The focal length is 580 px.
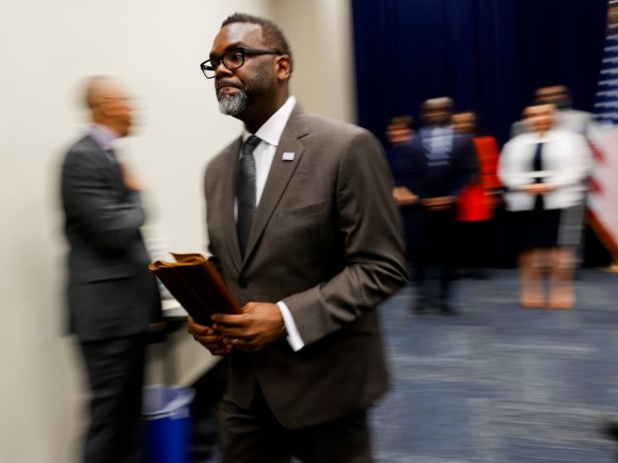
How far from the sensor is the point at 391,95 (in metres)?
6.81

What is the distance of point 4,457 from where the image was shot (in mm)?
1975

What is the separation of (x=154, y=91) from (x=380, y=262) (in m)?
2.30

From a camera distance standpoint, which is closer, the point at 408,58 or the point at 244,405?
the point at 244,405

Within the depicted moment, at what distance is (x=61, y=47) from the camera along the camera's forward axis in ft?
7.71

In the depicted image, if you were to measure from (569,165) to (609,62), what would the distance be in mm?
2443

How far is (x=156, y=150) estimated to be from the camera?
3.17 metres

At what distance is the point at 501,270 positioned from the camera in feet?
21.3

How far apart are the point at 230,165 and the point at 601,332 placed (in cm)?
359

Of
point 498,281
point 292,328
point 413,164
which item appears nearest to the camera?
point 292,328

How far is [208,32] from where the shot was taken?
392 centimetres

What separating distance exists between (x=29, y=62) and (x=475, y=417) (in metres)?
2.54

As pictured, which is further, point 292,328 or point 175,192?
point 175,192

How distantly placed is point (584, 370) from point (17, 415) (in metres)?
2.98

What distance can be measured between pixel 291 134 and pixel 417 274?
393 cm

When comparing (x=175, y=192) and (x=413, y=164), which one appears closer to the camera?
(x=175, y=192)

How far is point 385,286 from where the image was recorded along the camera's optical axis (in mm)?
1312

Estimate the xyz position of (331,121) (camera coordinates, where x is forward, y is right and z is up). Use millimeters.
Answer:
(1375, 53, 261)

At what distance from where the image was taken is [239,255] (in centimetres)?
136

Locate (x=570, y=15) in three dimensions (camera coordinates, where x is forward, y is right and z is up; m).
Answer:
(6.10, 2.73, 2.26)

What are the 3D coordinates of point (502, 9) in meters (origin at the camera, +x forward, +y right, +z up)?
(6.29, 2.08, 2.40)

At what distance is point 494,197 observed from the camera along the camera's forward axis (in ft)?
20.0

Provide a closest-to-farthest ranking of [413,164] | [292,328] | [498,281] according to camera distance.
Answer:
[292,328]
[413,164]
[498,281]
